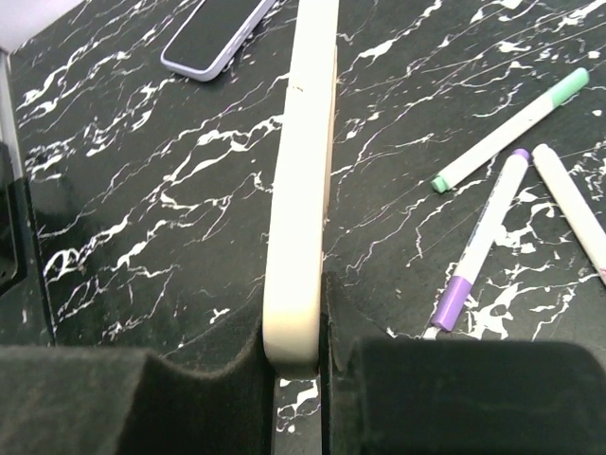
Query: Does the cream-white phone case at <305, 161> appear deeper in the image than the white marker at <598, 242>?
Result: no
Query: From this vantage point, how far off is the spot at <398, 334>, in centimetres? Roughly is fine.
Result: 24 centimetres
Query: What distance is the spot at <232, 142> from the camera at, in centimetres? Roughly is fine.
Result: 35 centimetres
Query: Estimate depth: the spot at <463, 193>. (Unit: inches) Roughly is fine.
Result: 10 inches
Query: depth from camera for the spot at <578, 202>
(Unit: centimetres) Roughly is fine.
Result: 23 centimetres
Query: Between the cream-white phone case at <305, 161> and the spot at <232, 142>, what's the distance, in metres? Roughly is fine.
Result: 0.27 metres
